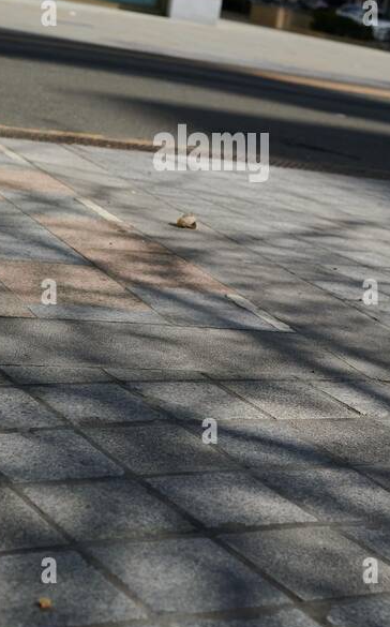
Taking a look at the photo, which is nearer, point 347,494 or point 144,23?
point 347,494

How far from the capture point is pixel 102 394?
13.8 feet

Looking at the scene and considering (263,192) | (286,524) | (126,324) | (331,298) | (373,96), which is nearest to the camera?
(286,524)

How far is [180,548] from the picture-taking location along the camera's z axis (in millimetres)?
3228

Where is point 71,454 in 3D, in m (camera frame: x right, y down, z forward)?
(-0.31, 0.36, 3.67)

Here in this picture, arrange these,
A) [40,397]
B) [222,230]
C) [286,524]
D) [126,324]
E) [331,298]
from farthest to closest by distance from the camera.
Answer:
[222,230], [331,298], [126,324], [40,397], [286,524]

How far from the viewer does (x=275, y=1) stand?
6874cm

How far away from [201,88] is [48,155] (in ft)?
22.5

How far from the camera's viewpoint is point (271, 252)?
6.80 meters

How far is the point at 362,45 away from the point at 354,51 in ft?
30.0

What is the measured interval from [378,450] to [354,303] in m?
1.89

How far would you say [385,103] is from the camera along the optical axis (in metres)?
18.6

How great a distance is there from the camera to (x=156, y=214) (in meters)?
7.23

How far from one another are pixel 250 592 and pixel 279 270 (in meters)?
3.44

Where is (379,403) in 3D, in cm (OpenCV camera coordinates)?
(60, 29, 463)

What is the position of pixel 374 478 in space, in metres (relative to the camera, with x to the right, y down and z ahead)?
(0.49, 0.45, 3.92)

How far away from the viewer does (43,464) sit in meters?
3.57

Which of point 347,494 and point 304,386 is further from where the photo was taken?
point 304,386

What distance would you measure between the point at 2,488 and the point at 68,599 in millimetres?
549

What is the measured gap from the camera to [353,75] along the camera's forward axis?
23270 millimetres

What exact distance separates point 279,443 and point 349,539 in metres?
0.64

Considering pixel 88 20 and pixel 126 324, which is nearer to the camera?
pixel 126 324

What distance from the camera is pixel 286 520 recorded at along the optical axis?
3502mm
